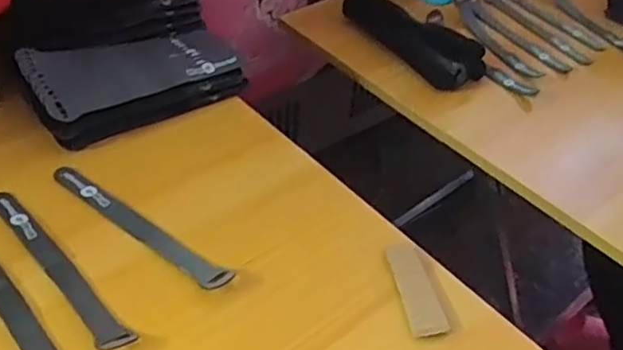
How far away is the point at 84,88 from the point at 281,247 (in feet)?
0.813

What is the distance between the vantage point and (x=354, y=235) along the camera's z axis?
1.656 ft

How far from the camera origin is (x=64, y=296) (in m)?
0.444

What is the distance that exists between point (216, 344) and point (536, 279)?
93.1 centimetres

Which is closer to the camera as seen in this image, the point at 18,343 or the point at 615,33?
the point at 18,343

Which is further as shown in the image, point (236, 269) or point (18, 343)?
point (236, 269)

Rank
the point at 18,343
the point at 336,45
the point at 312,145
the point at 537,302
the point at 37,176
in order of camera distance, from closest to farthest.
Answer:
the point at 18,343 < the point at 37,176 < the point at 336,45 < the point at 537,302 < the point at 312,145

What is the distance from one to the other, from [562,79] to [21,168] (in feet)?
2.079

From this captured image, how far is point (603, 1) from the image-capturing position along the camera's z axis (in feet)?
2.831

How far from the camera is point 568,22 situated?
2.851 ft

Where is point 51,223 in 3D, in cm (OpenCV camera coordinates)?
(-20.9, 3.9, 49.6)

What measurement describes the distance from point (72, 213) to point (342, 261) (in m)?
0.225

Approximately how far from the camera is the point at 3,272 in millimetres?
457

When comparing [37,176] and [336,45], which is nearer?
[37,176]

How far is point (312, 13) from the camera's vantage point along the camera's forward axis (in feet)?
2.703

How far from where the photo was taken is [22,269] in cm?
46.1

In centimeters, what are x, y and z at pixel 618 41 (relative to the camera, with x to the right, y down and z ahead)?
(42.5, -18.4, 84.9)

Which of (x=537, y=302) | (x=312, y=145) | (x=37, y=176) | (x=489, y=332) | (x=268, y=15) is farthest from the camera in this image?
(x=312, y=145)

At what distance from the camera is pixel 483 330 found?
0.455 m

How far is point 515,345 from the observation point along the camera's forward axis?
44.8 centimetres

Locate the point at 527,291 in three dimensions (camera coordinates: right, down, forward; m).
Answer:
(0.429, 0.232, 1.213)

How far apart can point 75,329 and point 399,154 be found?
94.9 cm

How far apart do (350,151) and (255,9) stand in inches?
21.95
